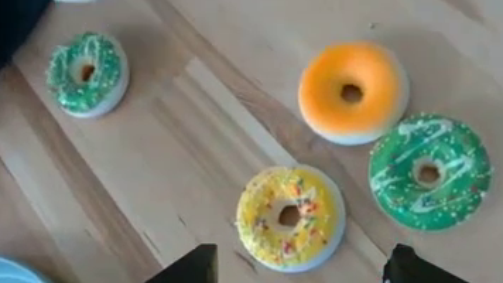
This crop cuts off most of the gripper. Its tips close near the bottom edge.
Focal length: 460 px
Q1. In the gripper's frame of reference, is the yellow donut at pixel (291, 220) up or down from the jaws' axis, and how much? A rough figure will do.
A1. You'd move 3 centimeters down.

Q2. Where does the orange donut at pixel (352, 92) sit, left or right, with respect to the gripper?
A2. I'd say right.

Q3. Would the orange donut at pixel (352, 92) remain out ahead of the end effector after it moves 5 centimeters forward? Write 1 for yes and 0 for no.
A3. 1

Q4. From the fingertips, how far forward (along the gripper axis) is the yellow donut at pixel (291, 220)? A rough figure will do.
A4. Around 10 centimeters forward.

